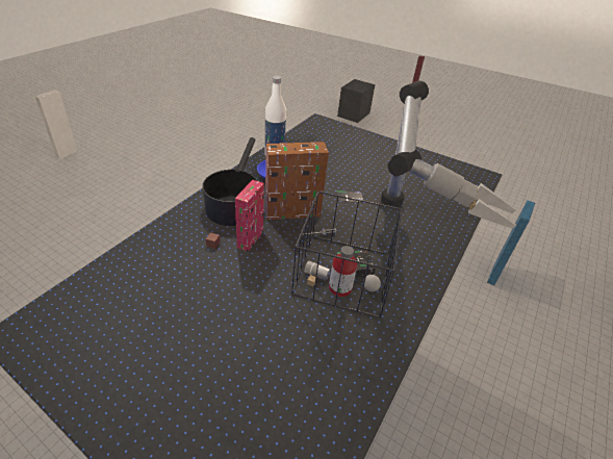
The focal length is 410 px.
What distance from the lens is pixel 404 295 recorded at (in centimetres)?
108.0

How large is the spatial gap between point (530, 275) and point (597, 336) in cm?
40.9

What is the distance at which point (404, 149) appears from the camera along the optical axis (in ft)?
3.535

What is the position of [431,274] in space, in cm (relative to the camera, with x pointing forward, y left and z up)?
(114.3, -33.7, -11.8)

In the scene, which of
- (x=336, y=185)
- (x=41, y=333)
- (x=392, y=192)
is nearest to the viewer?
(x=41, y=333)

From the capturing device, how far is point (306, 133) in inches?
66.57

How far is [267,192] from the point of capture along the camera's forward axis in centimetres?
118.6

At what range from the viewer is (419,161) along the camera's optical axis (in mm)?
1070

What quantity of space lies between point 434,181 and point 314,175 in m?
0.325

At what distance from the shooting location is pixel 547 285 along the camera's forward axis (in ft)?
7.608

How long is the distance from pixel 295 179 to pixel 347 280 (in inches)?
13.26

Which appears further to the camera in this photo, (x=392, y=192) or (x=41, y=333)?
(x=392, y=192)

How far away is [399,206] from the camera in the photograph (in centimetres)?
135.0

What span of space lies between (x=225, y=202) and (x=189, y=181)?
5.715 ft

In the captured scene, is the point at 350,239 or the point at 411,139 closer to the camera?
the point at 411,139

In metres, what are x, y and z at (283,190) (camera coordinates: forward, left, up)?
(1.194, 0.067, 0.115)

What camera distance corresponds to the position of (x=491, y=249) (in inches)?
98.57
